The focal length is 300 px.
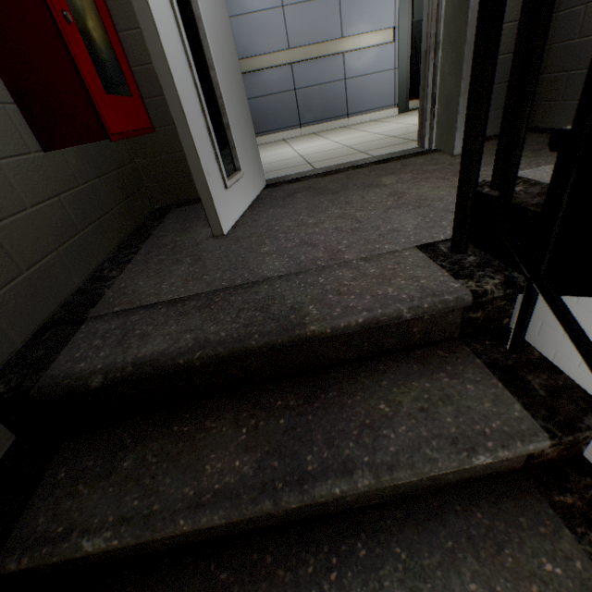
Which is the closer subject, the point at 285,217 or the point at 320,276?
the point at 320,276

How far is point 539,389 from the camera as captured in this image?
0.71 metres

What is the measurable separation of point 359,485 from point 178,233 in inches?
59.1

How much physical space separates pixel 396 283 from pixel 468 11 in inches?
70.1

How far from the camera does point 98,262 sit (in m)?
1.43

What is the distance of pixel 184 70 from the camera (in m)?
1.20

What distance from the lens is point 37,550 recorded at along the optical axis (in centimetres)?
61

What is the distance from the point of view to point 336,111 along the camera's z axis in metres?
4.93

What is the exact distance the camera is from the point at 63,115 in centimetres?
118

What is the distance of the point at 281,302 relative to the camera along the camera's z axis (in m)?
0.90

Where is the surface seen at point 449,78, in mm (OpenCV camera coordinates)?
(988, -1406, 1910)

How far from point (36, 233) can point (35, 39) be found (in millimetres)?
685

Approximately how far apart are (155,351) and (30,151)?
1040 mm

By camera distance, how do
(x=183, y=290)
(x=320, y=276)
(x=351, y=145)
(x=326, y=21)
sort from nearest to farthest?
(x=320, y=276)
(x=183, y=290)
(x=351, y=145)
(x=326, y=21)

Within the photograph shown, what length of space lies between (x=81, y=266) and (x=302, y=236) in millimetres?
988

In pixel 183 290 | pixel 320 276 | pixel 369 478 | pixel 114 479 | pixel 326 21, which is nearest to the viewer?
pixel 369 478

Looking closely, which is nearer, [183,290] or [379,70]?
[183,290]

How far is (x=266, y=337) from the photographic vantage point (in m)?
0.77

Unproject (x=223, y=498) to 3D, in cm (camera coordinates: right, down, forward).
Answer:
(-15, 43, 63)

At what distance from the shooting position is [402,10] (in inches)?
171

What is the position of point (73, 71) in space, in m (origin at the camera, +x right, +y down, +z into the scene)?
(-0.84, -0.84, 1.11)

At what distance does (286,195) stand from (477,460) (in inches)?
66.8

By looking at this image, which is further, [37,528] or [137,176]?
[137,176]
